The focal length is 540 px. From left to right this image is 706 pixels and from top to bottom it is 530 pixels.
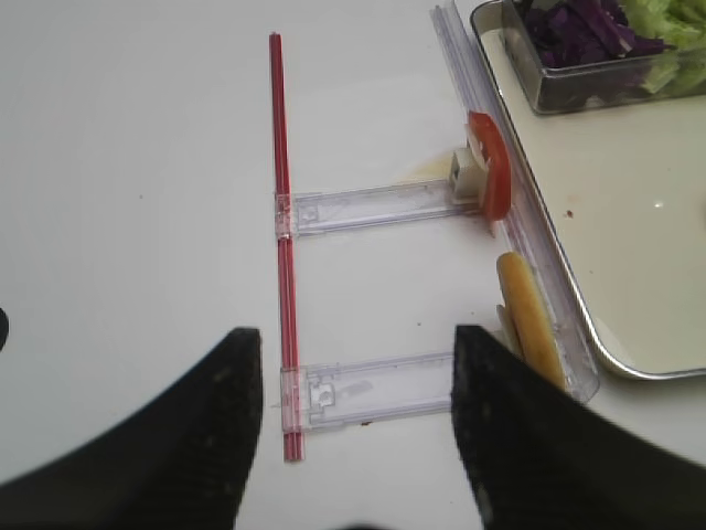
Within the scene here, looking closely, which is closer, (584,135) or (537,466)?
(537,466)

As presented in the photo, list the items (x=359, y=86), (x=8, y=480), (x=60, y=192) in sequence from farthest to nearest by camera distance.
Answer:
1. (x=359, y=86)
2. (x=60, y=192)
3. (x=8, y=480)

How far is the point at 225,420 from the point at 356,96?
421 mm

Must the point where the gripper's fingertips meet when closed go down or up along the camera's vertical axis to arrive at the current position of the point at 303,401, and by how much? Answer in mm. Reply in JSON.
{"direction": "down", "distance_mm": 72}

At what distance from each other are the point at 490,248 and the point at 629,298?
0.094 metres

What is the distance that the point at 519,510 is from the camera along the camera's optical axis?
8.0cm

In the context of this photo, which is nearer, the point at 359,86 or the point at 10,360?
the point at 10,360

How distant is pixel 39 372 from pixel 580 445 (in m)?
0.375

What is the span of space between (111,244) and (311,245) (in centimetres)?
15.1

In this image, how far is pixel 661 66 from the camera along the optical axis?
0.425m

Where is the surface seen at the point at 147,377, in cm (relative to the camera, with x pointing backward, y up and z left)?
(-34.9, -8.8, 13.3)

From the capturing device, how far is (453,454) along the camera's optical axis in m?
0.311

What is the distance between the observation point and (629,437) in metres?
0.074

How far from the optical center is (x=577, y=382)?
319 millimetres

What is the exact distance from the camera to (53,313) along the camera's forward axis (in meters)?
0.380

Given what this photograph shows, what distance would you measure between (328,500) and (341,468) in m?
0.018

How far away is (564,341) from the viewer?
0.335 metres

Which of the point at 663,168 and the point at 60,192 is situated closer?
the point at 663,168

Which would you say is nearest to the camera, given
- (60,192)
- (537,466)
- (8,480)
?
(537,466)

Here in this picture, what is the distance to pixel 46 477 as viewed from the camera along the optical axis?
0.063 m

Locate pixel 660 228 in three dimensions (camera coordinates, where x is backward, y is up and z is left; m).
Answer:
(-0.383, 0.008, -0.215)

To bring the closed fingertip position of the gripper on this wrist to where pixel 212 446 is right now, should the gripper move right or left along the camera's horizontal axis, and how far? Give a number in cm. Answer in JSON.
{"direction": "left", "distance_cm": 2.3}

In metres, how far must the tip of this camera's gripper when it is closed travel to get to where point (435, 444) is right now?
0.219

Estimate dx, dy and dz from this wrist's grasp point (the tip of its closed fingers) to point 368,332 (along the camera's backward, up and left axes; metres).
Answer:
(-0.235, -0.034, -0.009)

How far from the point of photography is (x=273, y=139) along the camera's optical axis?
1.505ft

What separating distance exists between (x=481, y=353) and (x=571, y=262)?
30.1 cm

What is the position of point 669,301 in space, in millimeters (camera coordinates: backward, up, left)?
(-353, -40, -203)
